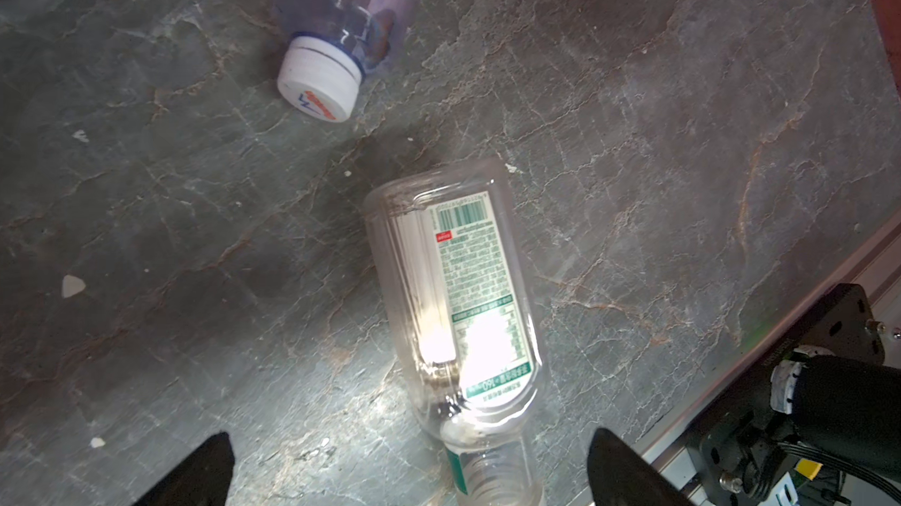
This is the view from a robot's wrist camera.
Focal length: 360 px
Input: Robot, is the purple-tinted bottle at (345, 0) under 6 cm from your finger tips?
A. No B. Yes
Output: A
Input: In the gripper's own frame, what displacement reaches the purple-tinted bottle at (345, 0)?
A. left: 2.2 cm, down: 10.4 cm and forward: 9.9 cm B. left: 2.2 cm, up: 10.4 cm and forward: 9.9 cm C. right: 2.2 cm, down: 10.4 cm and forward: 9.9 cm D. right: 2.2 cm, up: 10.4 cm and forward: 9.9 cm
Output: B
